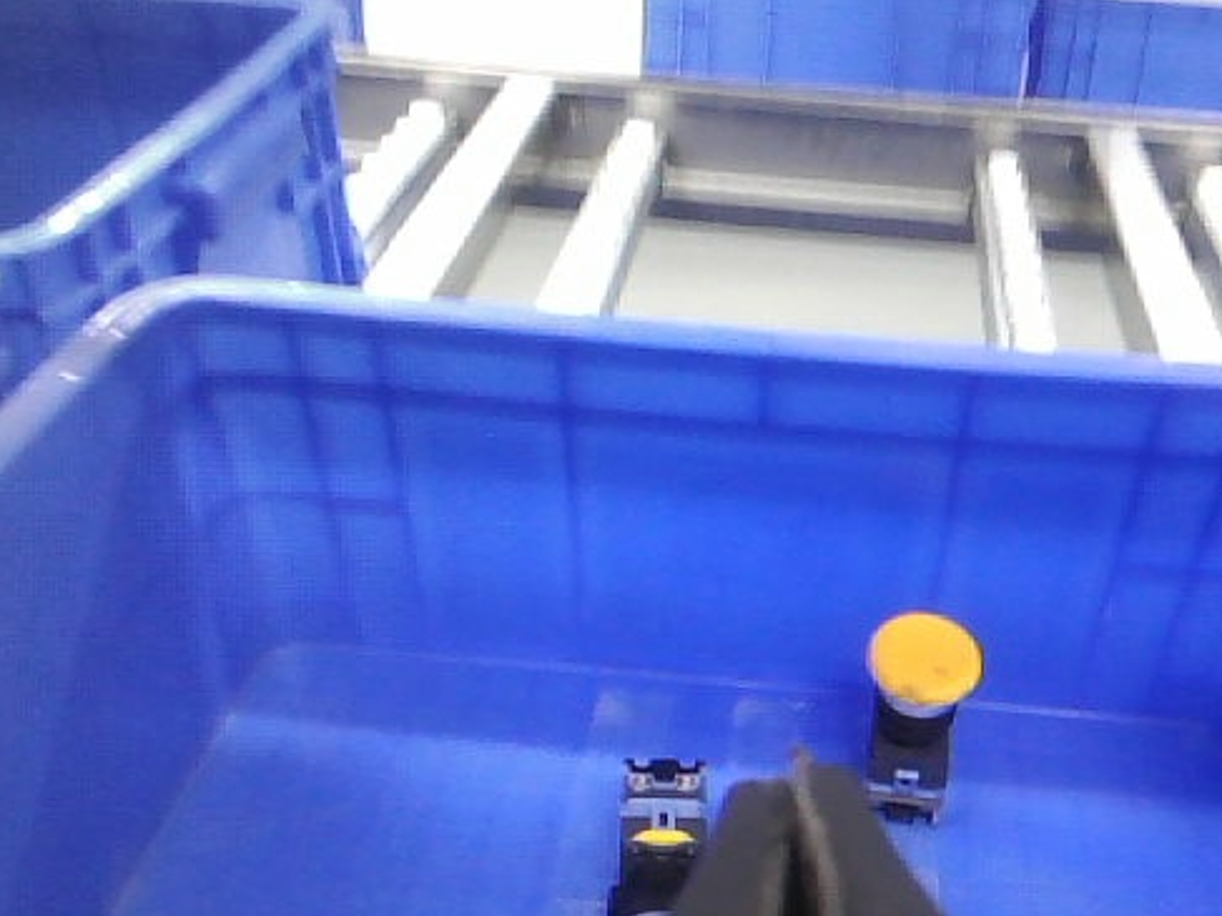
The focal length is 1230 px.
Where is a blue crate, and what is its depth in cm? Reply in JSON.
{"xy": [914, 23], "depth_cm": 109.7}
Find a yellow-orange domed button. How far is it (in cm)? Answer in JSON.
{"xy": [924, 658], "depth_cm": 40.2}
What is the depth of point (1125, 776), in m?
0.461
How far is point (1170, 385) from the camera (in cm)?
39.3
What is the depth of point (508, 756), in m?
0.458
